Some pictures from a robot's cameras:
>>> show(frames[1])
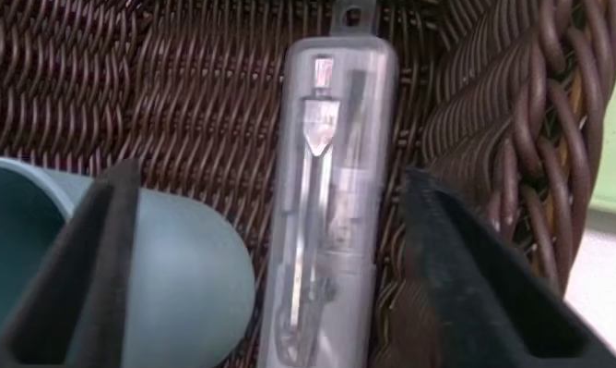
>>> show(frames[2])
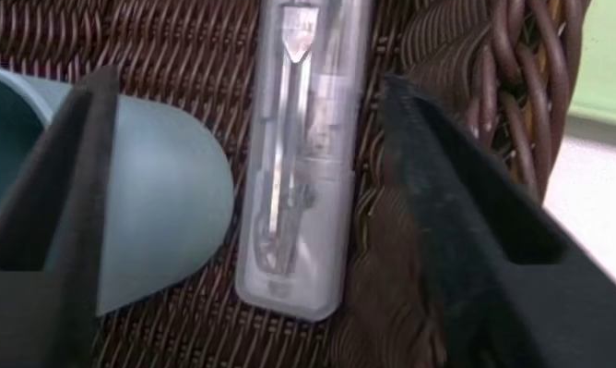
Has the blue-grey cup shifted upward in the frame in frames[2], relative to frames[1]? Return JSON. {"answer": "yes"}
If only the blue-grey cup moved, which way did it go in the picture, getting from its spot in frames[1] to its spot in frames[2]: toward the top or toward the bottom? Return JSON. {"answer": "toward the top"}
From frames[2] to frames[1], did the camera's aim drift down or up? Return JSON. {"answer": "up"}
